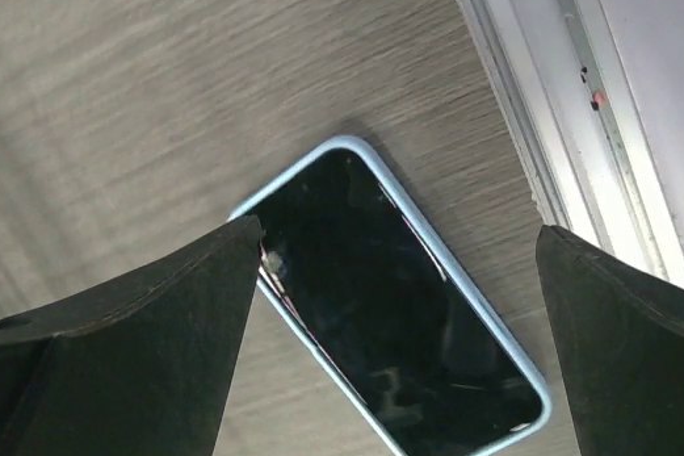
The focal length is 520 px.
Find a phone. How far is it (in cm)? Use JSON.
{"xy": [356, 271], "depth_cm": 21.7}
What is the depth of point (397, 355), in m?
0.225
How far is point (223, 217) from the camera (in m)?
0.227
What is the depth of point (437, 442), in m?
0.232
